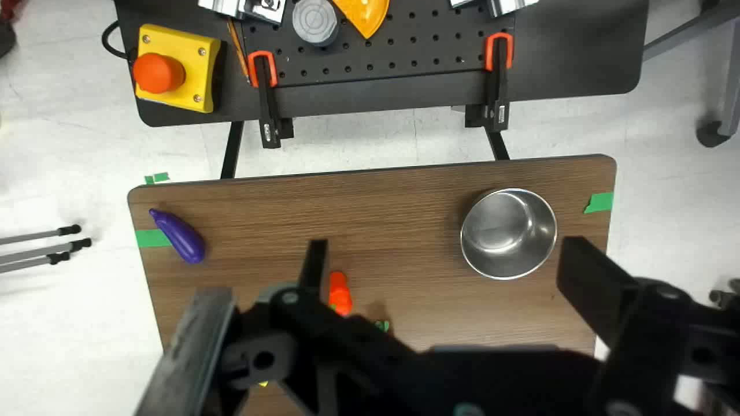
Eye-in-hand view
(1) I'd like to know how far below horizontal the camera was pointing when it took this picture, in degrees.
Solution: 72°
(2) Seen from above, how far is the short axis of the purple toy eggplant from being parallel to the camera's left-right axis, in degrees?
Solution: 36°
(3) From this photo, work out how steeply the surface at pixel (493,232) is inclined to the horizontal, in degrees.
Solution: 4°
